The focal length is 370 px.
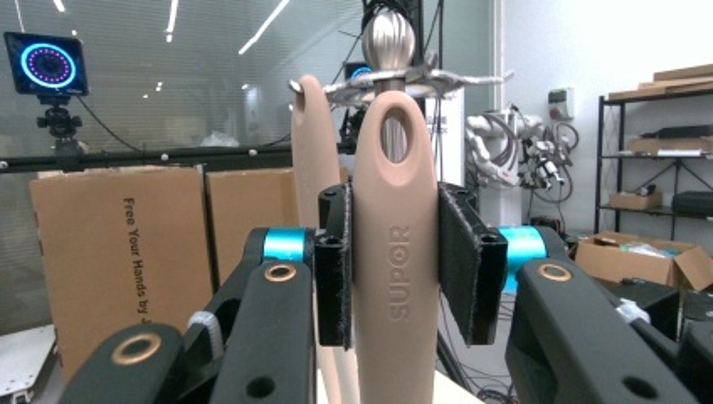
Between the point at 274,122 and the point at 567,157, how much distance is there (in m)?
2.379

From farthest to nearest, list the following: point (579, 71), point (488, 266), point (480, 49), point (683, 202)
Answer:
point (480, 49) > point (579, 71) > point (683, 202) > point (488, 266)

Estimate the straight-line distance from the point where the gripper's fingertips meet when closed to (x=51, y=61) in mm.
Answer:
1035

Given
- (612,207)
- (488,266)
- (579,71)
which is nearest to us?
(488,266)

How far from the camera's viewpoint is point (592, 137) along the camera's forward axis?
9.630ft

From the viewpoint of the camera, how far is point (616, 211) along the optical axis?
2.805 meters

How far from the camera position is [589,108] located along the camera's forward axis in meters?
2.946

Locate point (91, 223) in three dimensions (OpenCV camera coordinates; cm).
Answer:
(-114.5, 9.5, 156.3)

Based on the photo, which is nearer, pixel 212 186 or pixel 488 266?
pixel 488 266

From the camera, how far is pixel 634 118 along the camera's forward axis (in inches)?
105.64

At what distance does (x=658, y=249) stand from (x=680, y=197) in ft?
1.627

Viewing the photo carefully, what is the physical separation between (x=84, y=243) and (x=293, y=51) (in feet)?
6.485

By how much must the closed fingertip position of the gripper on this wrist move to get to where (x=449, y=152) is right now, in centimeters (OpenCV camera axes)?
(60.5, -32.9, 230.9)

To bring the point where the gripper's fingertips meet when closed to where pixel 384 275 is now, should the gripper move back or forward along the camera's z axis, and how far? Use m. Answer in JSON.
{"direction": "back", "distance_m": 0.018}

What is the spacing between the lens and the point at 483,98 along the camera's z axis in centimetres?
352.4

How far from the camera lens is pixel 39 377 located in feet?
5.394

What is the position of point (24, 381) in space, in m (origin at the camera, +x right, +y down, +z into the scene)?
(-1.450, 0.785, 1.587)

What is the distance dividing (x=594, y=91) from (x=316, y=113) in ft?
11.261

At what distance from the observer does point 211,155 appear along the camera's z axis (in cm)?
109.4

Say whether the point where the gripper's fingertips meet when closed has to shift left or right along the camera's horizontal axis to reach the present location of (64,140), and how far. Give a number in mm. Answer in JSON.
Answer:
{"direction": "left", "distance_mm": 742}

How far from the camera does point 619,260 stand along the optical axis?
7.052ft

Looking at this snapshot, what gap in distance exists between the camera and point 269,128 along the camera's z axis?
282.7 cm

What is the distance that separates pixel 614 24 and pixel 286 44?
2509 mm

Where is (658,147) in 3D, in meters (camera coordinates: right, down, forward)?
(2.030, -0.362, 2.441)

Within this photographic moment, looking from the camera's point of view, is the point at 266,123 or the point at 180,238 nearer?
the point at 180,238

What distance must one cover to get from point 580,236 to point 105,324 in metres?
3.222

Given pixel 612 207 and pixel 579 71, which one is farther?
pixel 579 71
